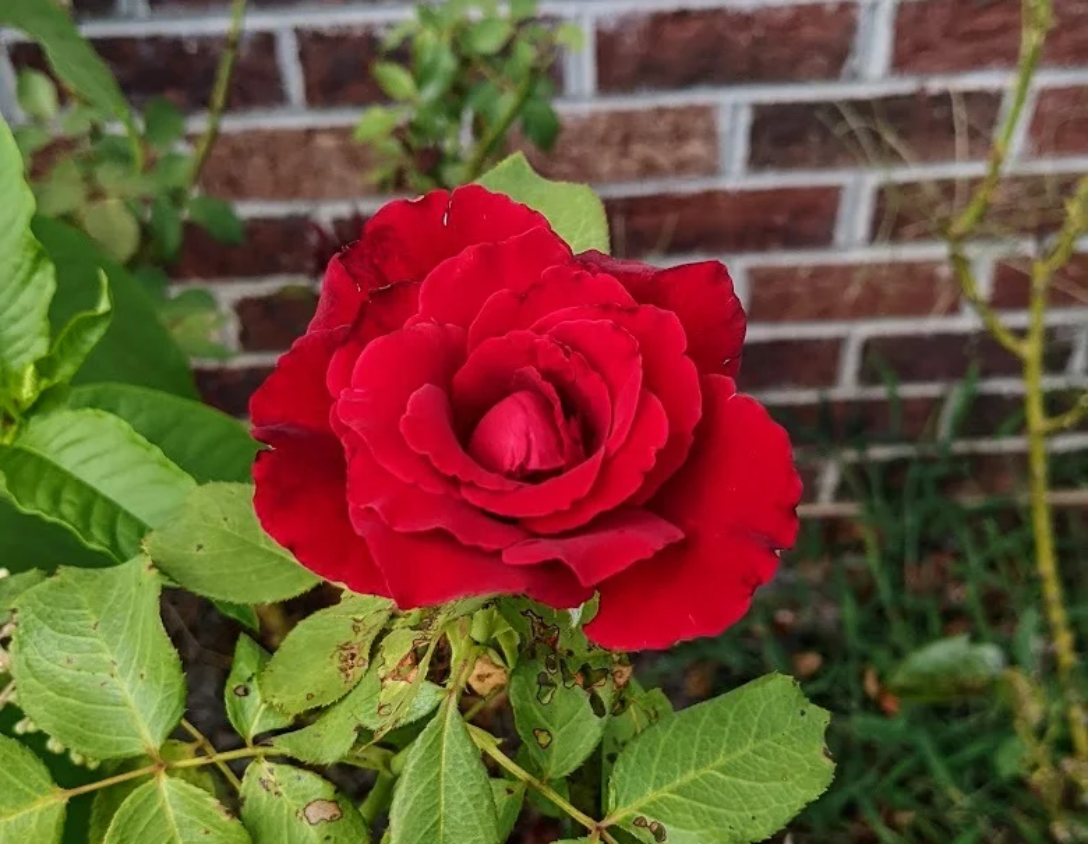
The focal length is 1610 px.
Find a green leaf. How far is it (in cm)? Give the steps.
Pixel: (98, 661)
Endpoints: (70, 569), (127, 755)
Apparent size = sqrt((127 - 70)^2 + (755 - 569)^2) = 195 px
True size ≈ 4.2 cm
Depth = focal length * true size / apparent size = 1610 * 4.2 / 195 = 34.7 cm
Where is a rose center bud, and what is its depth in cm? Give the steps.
Pixel: (518, 437)
Endpoints: (469, 445), (558, 431)
Apparent size = sqrt((558 - 469)^2 + (445 - 431)^2) = 90 px
True size ≈ 1.7 cm
Depth = focal length * true size / apparent size = 1610 * 1.7 / 90 = 30.4 cm
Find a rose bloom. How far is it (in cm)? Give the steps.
Pixel: (523, 428)
Endpoints: (285, 357), (795, 516)
Apparent size = sqrt((795 - 285)^2 + (516 - 357)^2) = 534 px
True size ≈ 9.8 cm
Depth = focal length * true size / apparent size = 1610 * 9.8 / 534 = 29.5 cm
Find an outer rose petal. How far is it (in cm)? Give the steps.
Pixel: (714, 529)
Endpoints: (642, 649), (767, 417)
Apparent size = sqrt((767 - 642)^2 + (649 - 417)^2) = 264 px
True size ≈ 4.8 cm
Depth = focal length * true size / apparent size = 1610 * 4.8 / 264 = 29.3 cm
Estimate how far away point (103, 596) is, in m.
0.349
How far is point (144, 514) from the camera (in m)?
0.367
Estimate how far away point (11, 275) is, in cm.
38.1
